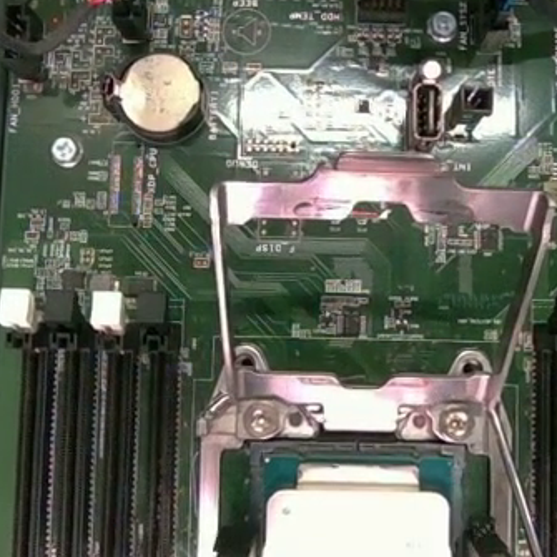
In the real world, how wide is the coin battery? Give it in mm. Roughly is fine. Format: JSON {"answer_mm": 21}
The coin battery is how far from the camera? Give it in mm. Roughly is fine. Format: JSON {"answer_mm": 161}
